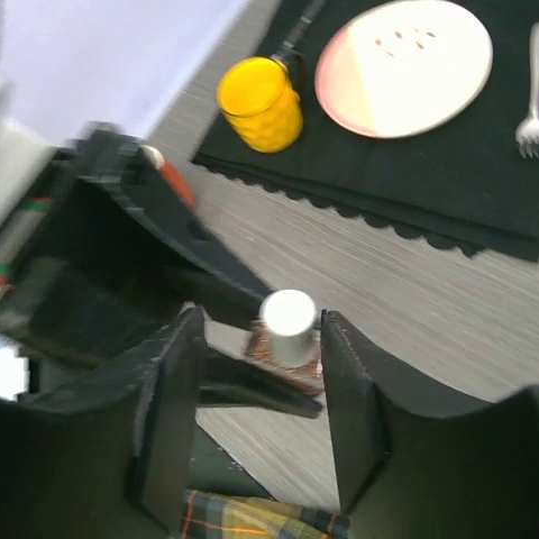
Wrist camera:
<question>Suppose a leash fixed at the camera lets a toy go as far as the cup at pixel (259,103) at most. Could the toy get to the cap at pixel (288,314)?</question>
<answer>Yes</answer>
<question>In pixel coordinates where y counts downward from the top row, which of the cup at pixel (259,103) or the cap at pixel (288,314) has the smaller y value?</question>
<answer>The cup</answer>
